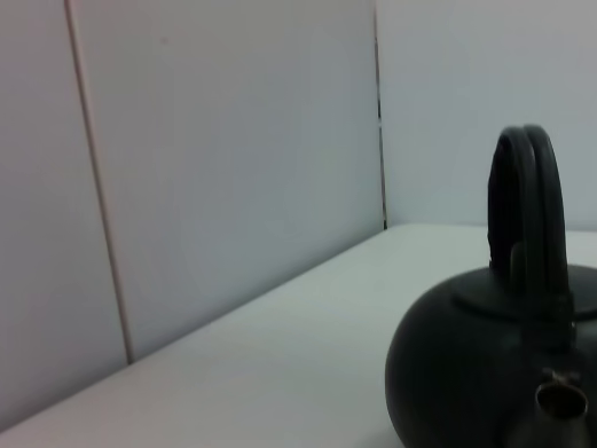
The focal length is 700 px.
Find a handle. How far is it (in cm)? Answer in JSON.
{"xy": [526, 237], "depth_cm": 25.4}
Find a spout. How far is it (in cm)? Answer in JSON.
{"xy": [547, 446], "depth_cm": 22.5}
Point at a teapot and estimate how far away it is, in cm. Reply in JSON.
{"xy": [524, 411], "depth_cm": 24.4}
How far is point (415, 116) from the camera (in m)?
0.753
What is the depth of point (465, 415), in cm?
26.5
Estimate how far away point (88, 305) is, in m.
0.445
